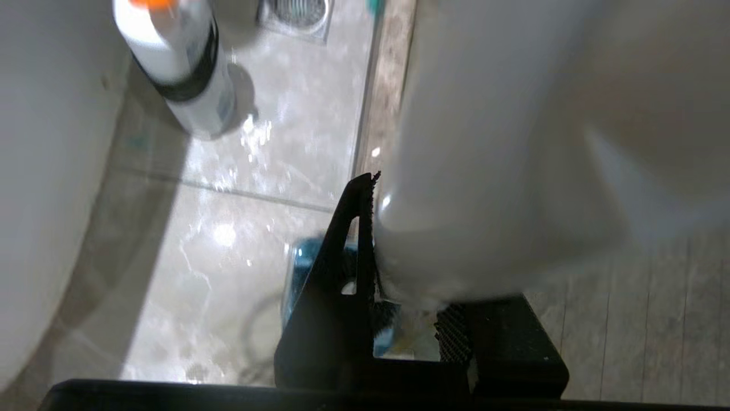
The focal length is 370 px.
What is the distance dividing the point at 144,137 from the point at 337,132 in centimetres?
26.0

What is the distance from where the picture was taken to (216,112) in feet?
1.422

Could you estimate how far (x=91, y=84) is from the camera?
0.431m

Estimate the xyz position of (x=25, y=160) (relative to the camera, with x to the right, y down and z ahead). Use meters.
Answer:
(-0.329, -0.044, 0.349)

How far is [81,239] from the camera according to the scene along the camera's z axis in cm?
44.7

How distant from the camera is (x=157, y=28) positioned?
0.261 meters

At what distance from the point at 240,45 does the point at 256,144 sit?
148 millimetres

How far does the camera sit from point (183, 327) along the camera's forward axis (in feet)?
1.507

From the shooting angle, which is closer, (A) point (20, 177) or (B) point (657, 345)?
(A) point (20, 177)

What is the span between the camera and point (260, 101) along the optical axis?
526 mm

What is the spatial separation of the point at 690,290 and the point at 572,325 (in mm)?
252

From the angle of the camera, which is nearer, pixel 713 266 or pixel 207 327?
pixel 207 327

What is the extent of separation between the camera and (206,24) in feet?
1.006

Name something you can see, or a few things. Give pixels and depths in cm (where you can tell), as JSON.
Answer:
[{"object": "floor drain", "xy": [296, 14]}, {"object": "white bottle", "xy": [188, 75], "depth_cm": 32.2}, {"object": "brush handle", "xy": [502, 170]}]

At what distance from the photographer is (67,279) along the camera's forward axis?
438 millimetres

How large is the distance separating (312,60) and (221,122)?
0.174 meters

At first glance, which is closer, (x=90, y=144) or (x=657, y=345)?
(x=90, y=144)

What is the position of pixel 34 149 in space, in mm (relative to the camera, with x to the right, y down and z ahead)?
(-329, -56, 358)
